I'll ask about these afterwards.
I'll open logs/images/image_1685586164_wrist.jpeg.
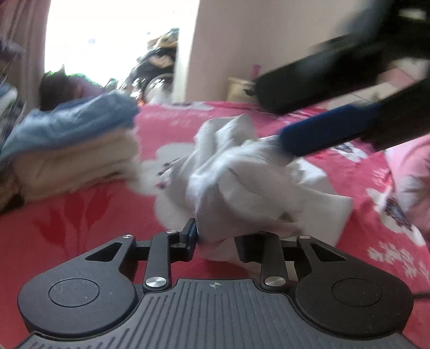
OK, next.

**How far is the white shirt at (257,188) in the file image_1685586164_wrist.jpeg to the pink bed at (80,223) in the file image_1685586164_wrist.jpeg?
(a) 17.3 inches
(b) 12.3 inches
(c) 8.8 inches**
(c) 8.8 inches

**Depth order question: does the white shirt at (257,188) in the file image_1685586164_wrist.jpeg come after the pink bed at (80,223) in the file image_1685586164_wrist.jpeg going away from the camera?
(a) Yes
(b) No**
(b) No

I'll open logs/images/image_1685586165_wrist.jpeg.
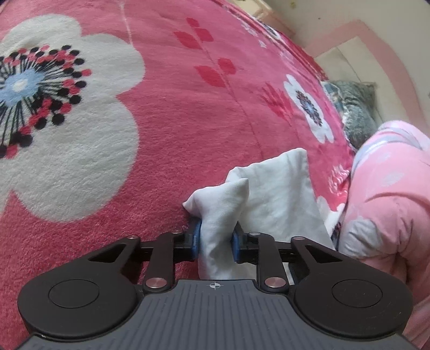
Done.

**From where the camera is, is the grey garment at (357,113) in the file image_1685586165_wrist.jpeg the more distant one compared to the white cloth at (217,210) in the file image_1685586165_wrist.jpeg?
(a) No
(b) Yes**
(b) Yes

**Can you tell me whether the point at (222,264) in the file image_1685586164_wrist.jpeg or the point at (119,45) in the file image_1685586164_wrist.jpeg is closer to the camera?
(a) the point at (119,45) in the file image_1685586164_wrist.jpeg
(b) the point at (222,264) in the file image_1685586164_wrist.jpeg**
(b) the point at (222,264) in the file image_1685586164_wrist.jpeg

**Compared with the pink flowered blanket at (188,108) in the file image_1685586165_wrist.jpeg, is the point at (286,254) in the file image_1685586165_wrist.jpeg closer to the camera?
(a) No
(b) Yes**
(b) Yes

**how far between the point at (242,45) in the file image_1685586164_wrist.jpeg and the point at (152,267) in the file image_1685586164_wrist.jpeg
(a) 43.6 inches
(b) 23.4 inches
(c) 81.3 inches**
(c) 81.3 inches

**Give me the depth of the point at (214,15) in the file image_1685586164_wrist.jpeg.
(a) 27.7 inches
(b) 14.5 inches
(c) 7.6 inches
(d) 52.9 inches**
(d) 52.9 inches

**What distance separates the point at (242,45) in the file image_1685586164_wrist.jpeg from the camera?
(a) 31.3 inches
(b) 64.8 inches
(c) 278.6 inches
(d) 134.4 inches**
(b) 64.8 inches

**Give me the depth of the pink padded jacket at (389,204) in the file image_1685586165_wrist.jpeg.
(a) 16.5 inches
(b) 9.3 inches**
(b) 9.3 inches

